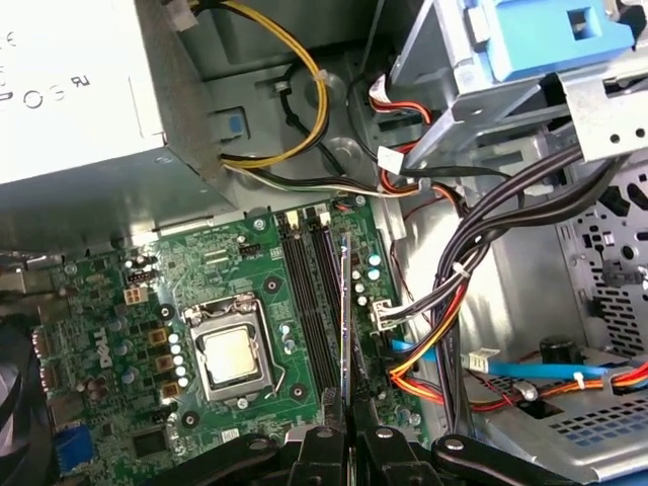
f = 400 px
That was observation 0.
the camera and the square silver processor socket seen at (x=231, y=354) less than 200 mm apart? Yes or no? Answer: no
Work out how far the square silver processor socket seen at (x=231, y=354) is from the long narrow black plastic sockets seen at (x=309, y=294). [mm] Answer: 66
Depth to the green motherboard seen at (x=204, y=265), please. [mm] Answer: 277
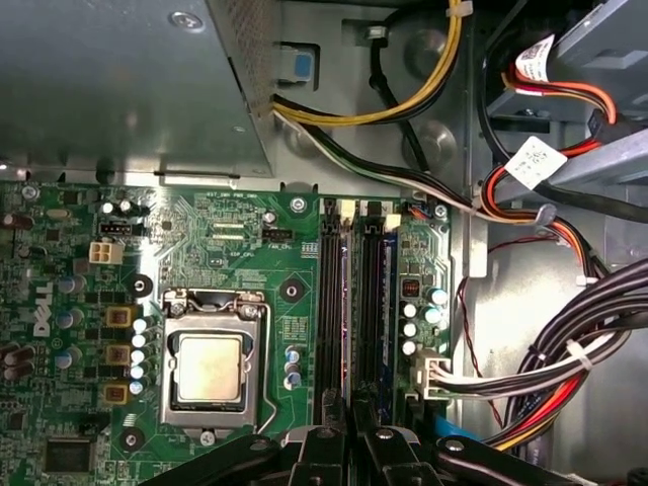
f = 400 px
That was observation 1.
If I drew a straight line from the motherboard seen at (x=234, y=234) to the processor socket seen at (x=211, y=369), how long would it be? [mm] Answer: 66
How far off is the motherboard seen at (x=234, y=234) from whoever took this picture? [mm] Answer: 201
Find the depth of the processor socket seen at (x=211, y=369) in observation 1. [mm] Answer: 192
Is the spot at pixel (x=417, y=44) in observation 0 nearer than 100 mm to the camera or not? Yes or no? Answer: no
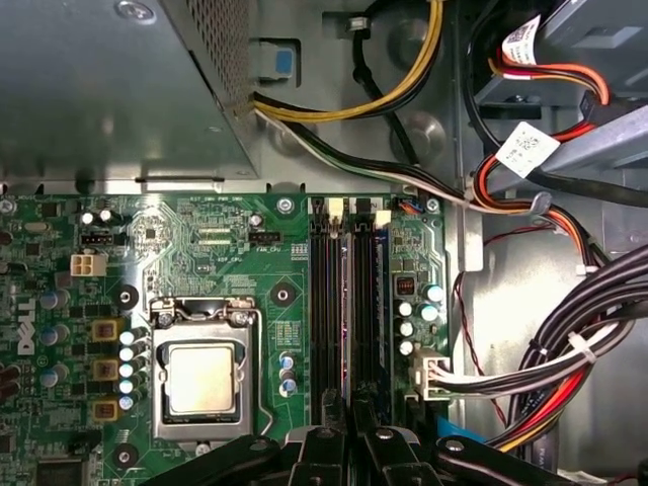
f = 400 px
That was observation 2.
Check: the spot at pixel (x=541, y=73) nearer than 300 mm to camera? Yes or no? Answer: yes
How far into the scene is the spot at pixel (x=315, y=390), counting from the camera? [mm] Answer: 187
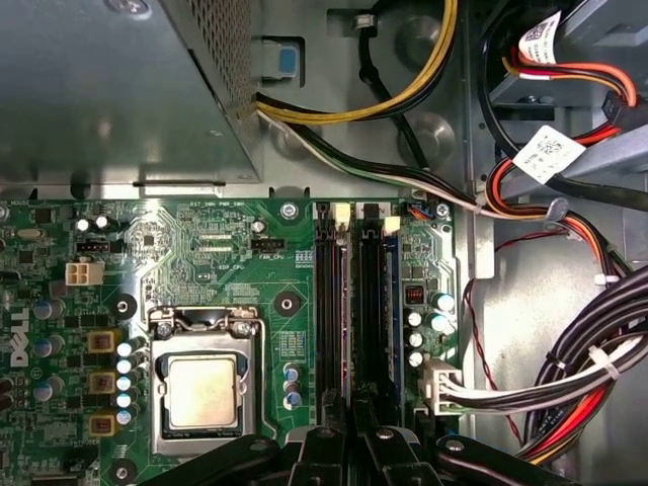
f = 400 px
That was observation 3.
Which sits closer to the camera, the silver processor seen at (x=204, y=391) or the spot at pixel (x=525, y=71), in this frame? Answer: spot at pixel (x=525, y=71)
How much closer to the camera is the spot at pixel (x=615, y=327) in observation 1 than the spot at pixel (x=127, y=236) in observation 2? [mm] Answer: 44
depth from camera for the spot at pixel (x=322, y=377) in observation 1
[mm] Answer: 193
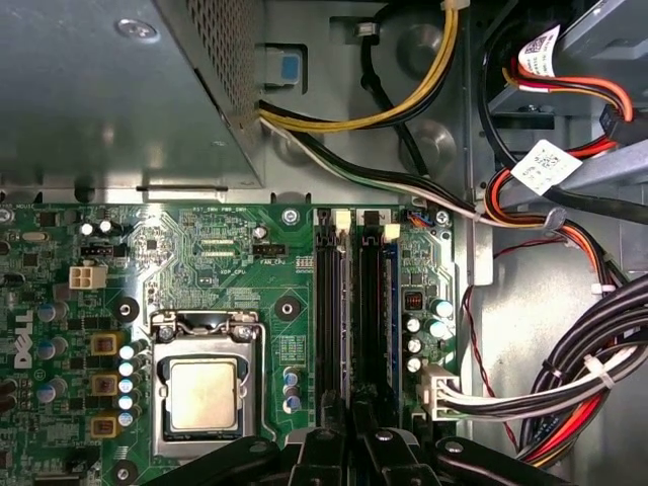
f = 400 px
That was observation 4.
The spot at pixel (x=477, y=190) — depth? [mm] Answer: 201
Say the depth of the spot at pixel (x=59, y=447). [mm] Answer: 182
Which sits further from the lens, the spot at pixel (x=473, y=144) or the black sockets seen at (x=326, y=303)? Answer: spot at pixel (x=473, y=144)
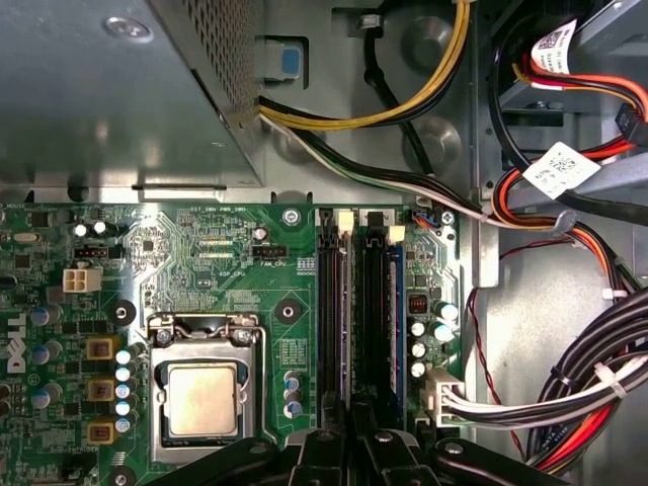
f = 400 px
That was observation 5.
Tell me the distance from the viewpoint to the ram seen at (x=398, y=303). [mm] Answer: 160
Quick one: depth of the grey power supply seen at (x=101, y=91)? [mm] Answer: 77
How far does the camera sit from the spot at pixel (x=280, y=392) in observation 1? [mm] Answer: 198
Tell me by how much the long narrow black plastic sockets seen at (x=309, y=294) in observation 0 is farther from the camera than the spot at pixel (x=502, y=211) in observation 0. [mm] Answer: 59
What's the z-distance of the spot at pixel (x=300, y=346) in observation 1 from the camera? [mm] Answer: 199
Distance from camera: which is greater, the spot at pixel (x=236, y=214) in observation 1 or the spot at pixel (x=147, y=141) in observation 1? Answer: spot at pixel (x=236, y=214) in observation 1
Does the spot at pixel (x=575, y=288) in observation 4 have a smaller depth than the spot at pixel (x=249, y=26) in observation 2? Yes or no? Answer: no
